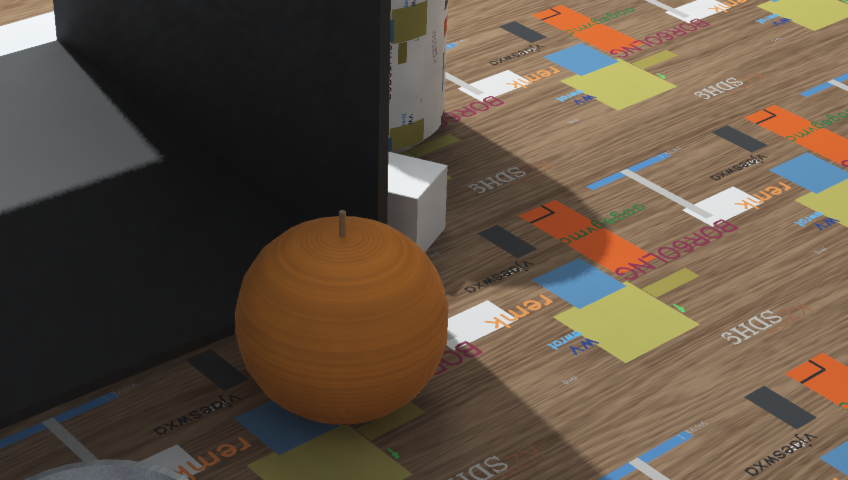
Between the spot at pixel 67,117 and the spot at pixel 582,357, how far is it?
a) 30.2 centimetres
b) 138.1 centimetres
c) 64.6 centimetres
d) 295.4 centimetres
a
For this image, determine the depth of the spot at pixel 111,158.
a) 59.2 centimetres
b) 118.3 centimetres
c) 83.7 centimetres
c
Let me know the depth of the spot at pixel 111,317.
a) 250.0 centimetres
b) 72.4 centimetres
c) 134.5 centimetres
b
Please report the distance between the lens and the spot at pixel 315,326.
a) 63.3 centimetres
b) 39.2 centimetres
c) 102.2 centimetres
a
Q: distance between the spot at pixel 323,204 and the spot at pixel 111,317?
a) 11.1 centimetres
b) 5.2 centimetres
a
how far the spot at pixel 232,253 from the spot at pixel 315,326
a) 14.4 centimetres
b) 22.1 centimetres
a
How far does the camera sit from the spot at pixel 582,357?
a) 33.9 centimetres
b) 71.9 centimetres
b
